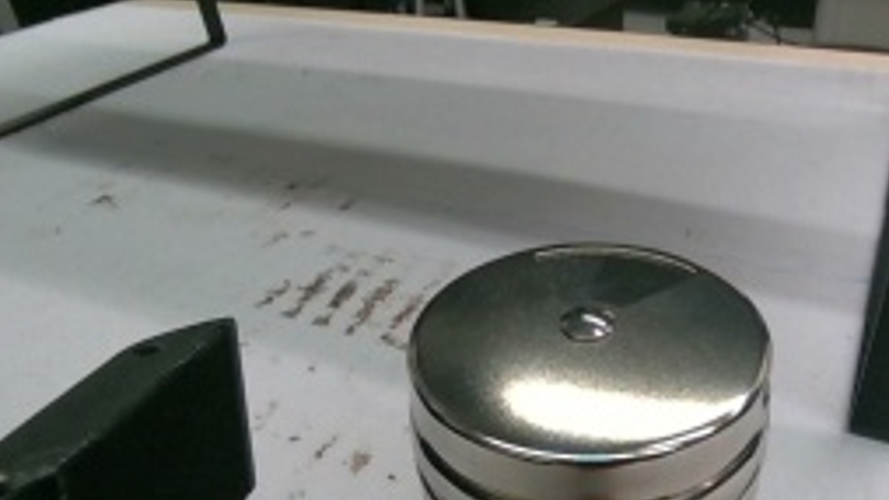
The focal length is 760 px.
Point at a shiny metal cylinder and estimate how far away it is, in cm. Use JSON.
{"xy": [589, 463], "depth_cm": 7.1}
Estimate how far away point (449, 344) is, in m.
0.09
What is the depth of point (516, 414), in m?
0.08
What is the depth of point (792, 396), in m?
0.19
